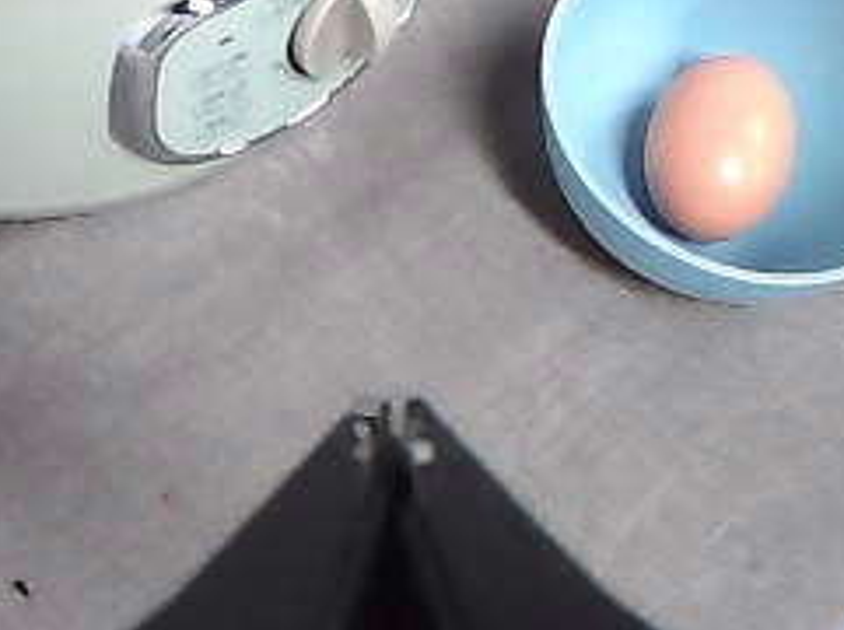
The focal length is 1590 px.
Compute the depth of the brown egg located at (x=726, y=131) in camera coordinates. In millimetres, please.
Roughly 453 mm from the viewpoint.
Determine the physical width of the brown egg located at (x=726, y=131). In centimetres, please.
It's about 4.2 cm across.
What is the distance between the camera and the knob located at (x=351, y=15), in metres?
Its depth is about 0.394 m.
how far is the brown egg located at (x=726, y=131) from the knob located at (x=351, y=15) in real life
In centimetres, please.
Around 12.4 cm, point to point.
